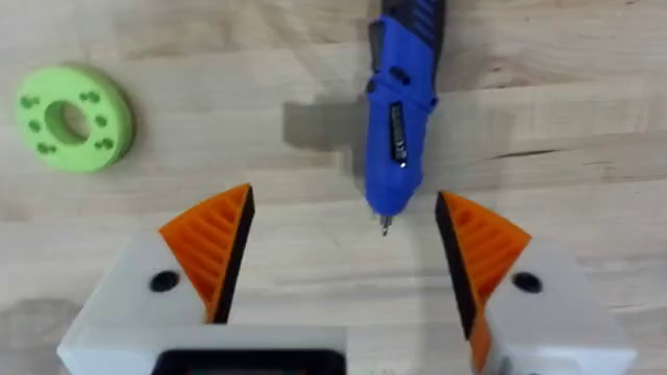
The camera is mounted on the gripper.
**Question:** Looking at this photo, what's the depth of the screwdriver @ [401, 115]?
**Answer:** 283 millimetres.

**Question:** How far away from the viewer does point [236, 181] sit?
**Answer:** 352 millimetres.

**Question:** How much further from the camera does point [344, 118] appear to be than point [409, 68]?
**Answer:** 55 millimetres.

